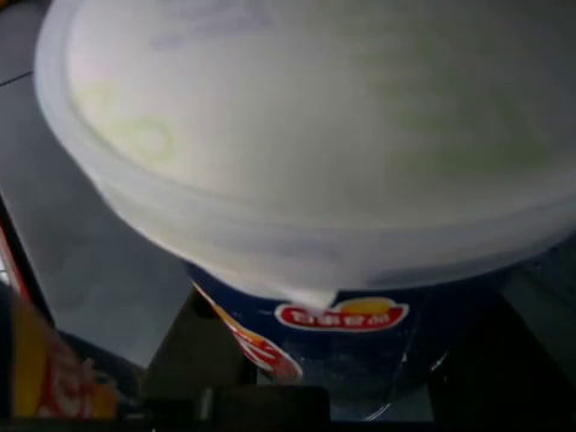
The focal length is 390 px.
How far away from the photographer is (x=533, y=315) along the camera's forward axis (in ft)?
0.863

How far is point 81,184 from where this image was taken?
14.31 inches

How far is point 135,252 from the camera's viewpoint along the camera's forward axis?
31.5 cm

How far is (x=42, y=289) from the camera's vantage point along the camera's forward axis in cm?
30.1

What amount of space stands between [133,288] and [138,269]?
0.016 m

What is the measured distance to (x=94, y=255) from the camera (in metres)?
0.317

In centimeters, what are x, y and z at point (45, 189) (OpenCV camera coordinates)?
(-21.9, -2.4, 36.3)

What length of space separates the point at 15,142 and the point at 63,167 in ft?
0.237

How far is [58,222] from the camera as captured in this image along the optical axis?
1.110 ft

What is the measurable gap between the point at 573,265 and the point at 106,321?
31.2cm

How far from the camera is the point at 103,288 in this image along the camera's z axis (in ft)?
0.980

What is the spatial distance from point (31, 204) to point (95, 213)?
0.061 m

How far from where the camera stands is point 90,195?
13.97 inches

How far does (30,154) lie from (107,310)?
20.4 cm

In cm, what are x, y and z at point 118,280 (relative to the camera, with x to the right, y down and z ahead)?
(-12.8, 4.9, 30.2)

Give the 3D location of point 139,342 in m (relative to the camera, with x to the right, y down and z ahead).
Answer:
(-0.101, 0.086, 0.272)

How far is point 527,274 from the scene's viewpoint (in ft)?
0.907
